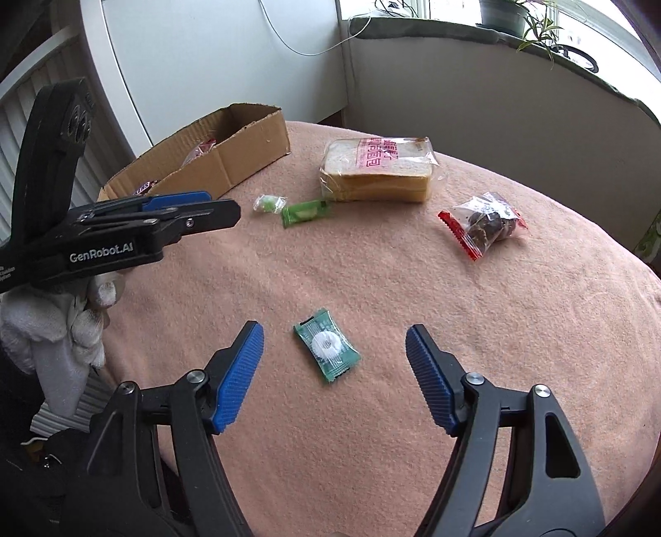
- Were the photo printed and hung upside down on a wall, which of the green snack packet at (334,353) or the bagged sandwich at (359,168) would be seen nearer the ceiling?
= the green snack packet
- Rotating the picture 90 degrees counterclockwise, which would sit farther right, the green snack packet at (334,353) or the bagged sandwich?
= the green snack packet
